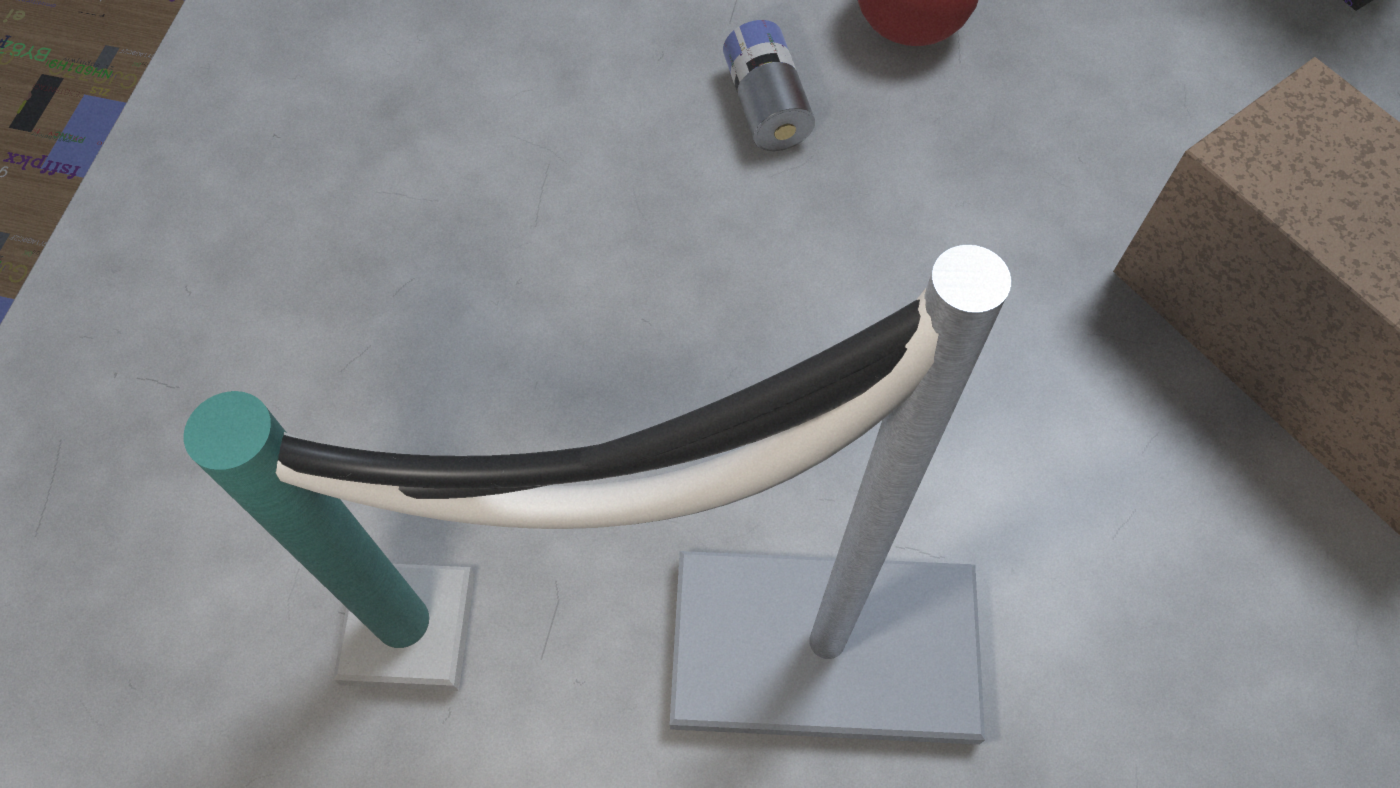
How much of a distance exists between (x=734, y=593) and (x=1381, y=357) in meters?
0.279

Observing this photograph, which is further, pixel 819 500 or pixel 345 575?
pixel 819 500

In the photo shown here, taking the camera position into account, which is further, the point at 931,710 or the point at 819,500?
the point at 819,500

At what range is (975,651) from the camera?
47.9 centimetres

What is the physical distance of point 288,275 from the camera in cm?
57.7

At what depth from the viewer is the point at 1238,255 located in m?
0.498

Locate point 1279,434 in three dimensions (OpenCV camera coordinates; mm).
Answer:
(269, 19, 538)

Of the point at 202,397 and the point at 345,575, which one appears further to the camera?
the point at 202,397

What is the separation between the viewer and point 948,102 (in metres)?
0.623

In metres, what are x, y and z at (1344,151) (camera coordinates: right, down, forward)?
(0.271, -0.102, 0.487)

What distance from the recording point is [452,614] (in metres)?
0.487

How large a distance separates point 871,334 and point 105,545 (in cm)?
41.4

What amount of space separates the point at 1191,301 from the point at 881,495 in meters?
0.301

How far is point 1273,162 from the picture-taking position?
19.10 inches

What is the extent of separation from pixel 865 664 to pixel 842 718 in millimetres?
24

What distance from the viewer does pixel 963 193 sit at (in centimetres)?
59.7

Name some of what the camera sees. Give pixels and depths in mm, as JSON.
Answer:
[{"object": "battery", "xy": [768, 86], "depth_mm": 587}]

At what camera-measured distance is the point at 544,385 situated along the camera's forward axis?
0.550 metres
